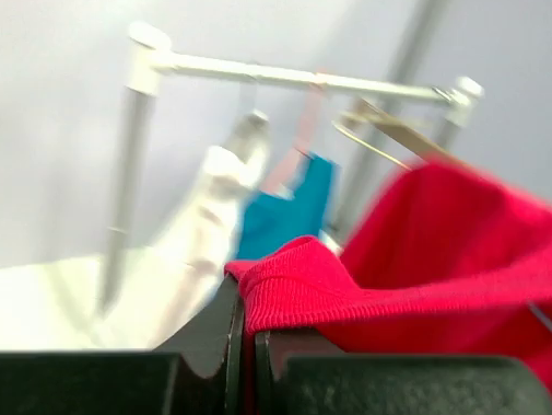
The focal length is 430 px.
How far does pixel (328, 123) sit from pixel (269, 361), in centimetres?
93.8 cm

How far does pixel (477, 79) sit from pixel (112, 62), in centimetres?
66.9 cm

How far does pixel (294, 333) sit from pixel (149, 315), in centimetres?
33.2 cm

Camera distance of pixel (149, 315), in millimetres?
388 mm

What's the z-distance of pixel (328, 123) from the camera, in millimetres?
975 mm

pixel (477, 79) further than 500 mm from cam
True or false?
True

